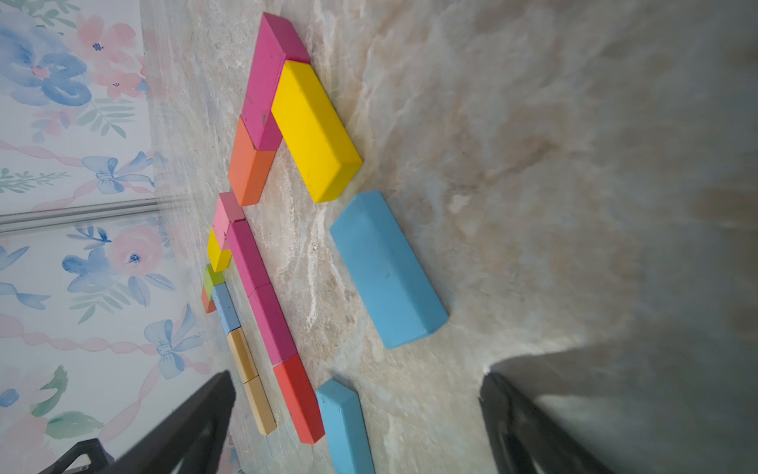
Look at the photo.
Aligning the fingers with the orange block at (x=251, y=162), as seen in the wrist camera, takes a vertical move of 5.0 centimeters up.
The three-part move needed to put the fingertips on the yellow block at (x=327, y=160) is 1.7 centimeters left, 6.4 centimeters up and 5.6 centimeters forward.
The magenta block at (x=280, y=46) lies to the gripper's left.
